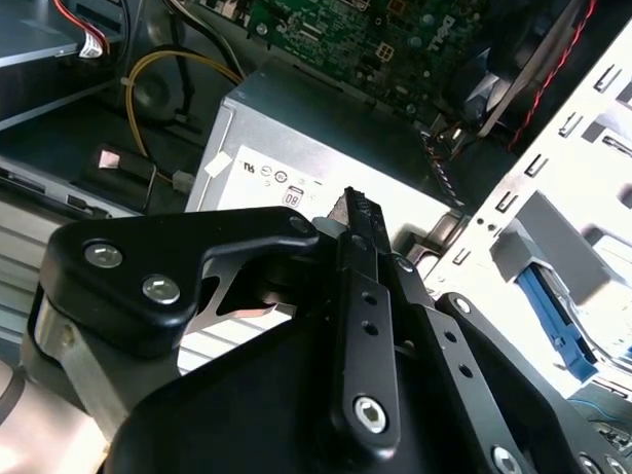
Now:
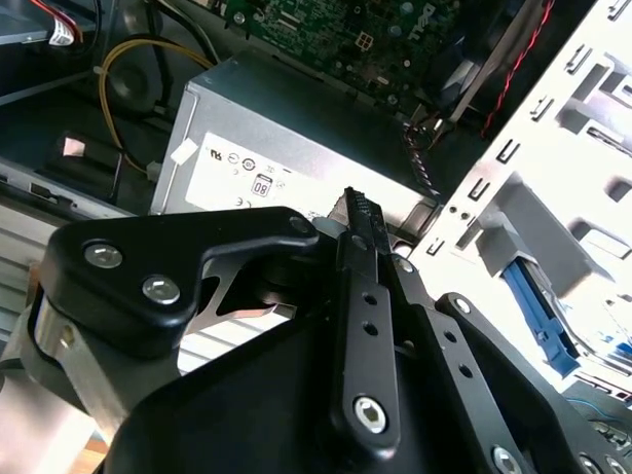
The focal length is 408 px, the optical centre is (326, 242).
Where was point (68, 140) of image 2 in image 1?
[104, 153]
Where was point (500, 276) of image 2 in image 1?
[515, 281]
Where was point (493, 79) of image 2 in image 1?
[522, 96]
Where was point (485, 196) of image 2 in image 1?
[512, 209]
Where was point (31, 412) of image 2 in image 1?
[52, 413]
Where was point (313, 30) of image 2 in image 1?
[335, 41]
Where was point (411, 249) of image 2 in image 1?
[438, 259]
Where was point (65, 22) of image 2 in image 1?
[94, 34]
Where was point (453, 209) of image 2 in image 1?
[480, 220]
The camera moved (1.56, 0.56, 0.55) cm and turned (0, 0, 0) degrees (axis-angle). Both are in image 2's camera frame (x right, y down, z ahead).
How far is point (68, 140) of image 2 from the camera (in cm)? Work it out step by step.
In image 1: (104, 153)
Lens distortion: small
With the camera's turn undone = (104, 153) rotated by (0, 0, 0) degrees = (104, 153)
Shift in x = 104 - 68 = 36 px
Pixels from centre = 104 - 326 = -222 px
Depth = (focal length * move right - pixels from centre * move ahead) / shift = (408 * 1.56 - (-222) * 0.55) / 36 = (636.48 - (-122.1)) / 36 = 758.58 / 36 = 21.1 cm
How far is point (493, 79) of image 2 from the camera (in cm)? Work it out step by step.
In image 1: (522, 96)
Lens distortion: small
With the camera's turn undone = (522, 96) rotated by (0, 0, 0) degrees = (522, 96)
Shift in x = 522 - 493 = 29 px
Pixels from centre = 522 - 326 = 196 px
Depth = (focal length * move right - pixels from centre * move ahead) / shift = (408 * 1.56 - 196 * 0.55) / 29 = (636.48 - 107.8) / 29 = 528.68 / 29 = 18.2 cm
